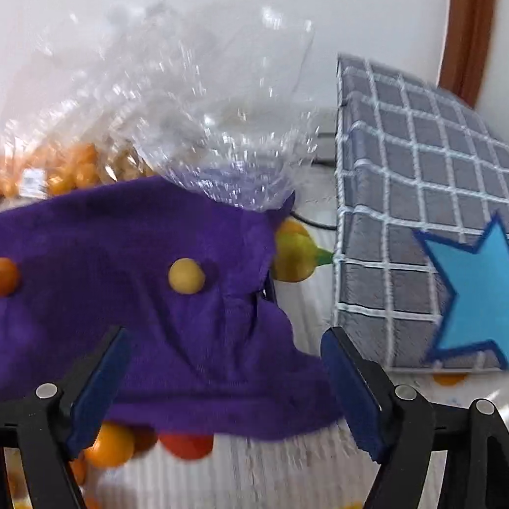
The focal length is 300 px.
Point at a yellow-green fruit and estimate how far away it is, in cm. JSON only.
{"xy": [185, 276], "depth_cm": 22.1}
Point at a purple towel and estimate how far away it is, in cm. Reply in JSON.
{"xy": [218, 363], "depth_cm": 19.7}
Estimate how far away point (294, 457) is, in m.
0.159
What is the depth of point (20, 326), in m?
0.232
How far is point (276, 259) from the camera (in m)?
0.253
